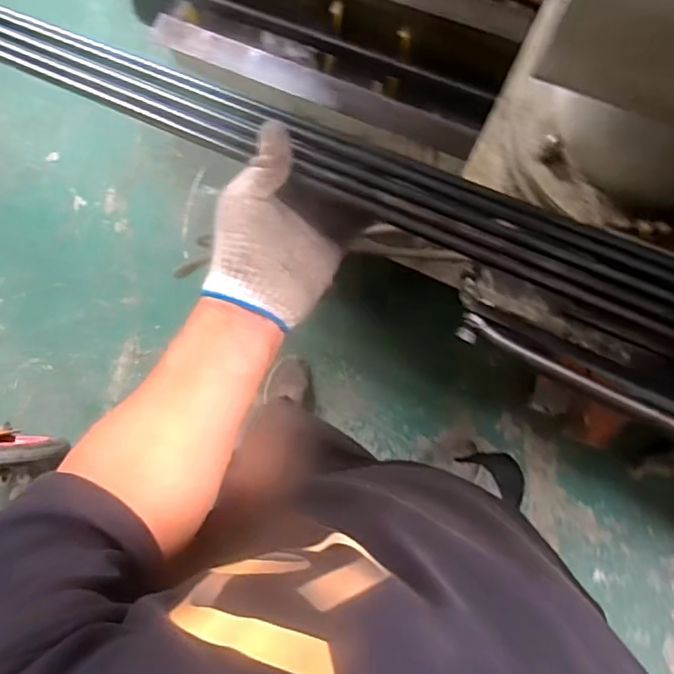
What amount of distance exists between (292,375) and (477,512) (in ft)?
3.651

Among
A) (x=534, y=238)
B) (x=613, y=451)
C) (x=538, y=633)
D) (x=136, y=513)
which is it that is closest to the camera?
(x=538, y=633)

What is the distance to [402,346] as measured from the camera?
1485 millimetres

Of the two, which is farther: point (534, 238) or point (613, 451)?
point (613, 451)

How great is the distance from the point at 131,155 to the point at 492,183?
1.160 m

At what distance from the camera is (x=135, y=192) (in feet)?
5.254

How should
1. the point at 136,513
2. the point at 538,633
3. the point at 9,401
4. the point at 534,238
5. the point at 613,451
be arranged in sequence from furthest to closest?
the point at 9,401 → the point at 613,451 → the point at 534,238 → the point at 136,513 → the point at 538,633

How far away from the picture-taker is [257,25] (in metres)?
1.029

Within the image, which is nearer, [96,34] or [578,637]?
[578,637]

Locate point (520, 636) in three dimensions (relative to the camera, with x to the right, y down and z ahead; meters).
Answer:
(0.081, 0.135, 0.262)

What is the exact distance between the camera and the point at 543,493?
143.4 centimetres

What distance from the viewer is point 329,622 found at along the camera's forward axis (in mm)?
225

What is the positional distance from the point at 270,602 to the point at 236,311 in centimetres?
21.2

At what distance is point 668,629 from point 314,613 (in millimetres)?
1520

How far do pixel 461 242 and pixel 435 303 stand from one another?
1.016 m

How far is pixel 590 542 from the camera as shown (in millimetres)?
1423

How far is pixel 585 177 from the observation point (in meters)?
0.783

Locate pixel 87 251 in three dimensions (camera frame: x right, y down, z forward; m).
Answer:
(-0.771, -0.265, 1.606)

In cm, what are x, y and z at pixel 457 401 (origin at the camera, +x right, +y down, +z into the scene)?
(30.8, 16.3, 146.8)

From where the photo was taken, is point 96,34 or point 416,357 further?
point 96,34

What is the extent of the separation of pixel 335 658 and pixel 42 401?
5.527 ft

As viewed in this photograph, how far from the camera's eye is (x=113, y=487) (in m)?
0.361

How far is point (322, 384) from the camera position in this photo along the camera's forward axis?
1.493 meters
